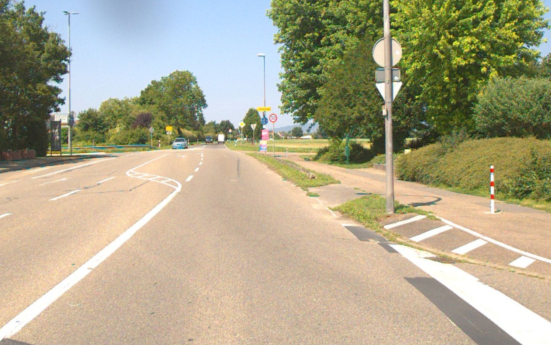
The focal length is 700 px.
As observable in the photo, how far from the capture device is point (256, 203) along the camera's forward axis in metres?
16.5

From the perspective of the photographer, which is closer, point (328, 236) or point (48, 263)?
point (48, 263)

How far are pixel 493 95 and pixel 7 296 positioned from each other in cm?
2139

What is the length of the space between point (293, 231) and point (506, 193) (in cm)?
793

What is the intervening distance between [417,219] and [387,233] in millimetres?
1788

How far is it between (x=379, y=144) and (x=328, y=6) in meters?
12.5

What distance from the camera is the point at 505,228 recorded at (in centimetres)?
1199

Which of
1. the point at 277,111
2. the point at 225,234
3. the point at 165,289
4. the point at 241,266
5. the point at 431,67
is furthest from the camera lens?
the point at 277,111

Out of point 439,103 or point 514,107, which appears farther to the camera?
point 439,103

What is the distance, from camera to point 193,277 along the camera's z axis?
7765 mm

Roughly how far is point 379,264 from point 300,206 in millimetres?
6854

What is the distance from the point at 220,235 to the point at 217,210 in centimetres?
358

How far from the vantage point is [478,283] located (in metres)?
7.85

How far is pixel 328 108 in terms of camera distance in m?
42.9

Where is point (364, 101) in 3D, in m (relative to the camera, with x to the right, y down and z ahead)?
(5.13, -3.89, 40.47)

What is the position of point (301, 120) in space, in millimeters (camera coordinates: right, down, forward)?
(2066, -3899, 55994)

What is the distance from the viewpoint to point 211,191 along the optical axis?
19.3 m

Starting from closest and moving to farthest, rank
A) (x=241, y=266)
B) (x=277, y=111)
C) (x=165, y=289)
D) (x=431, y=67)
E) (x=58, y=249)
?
(x=165, y=289) → (x=241, y=266) → (x=58, y=249) → (x=431, y=67) → (x=277, y=111)

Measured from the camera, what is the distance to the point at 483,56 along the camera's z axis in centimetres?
3835

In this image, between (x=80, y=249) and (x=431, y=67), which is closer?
(x=80, y=249)

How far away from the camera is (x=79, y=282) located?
24.3ft

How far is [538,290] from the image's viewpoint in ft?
24.6

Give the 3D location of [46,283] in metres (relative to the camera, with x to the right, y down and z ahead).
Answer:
(-2.40, 1.10, 7.39)
